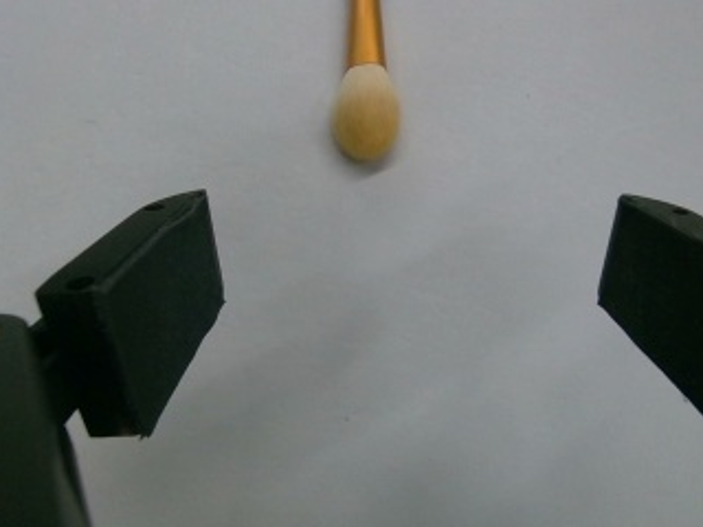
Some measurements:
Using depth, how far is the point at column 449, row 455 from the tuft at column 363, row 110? Close to 11.2 centimetres.
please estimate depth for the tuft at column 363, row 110 It's roughly 16.1 centimetres from the lens.
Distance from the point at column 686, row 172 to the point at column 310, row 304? About 15.6 centimetres, straight-line.
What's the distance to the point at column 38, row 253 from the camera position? Its depth is about 14.9 centimetres.
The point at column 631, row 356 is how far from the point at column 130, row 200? Roughly 17.0 centimetres.
